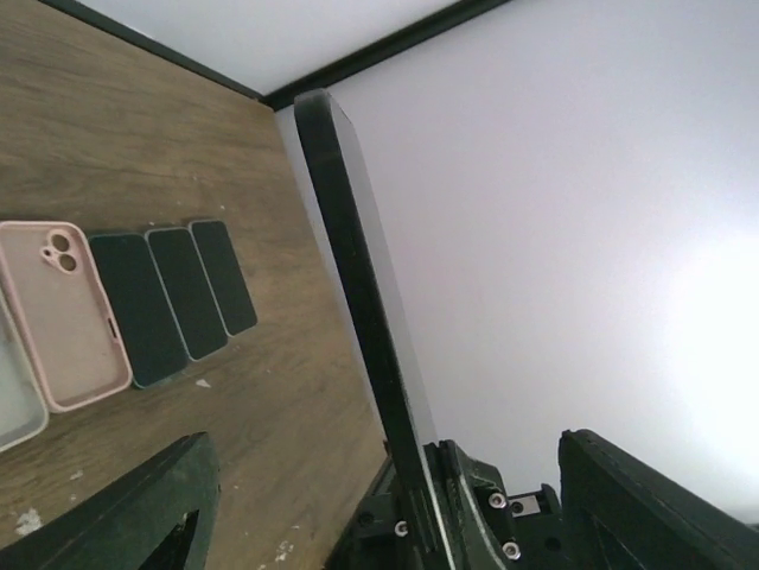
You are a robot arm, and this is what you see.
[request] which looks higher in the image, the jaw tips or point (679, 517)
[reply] the jaw tips
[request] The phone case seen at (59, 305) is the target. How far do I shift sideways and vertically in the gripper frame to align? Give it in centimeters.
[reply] left by 26.4 centimetres / down by 9.8 centimetres
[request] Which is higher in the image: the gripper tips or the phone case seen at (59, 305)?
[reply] the phone case seen at (59, 305)
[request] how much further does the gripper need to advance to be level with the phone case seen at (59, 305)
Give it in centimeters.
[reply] approx. 26.1 centimetres
